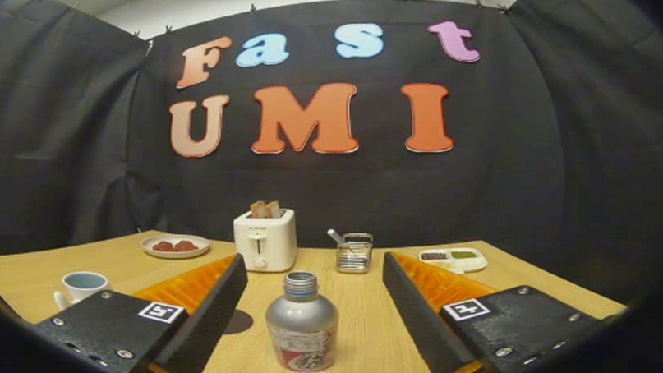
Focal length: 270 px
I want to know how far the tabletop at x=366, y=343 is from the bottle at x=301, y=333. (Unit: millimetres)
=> 144 millimetres
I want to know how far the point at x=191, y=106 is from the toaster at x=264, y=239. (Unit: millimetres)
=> 774 millimetres
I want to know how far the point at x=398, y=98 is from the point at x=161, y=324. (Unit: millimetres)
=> 945 millimetres
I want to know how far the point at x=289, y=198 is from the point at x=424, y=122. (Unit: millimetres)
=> 554 millimetres
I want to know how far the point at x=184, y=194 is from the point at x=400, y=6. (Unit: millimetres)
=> 1292 millimetres
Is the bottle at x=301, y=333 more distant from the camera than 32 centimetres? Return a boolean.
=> False
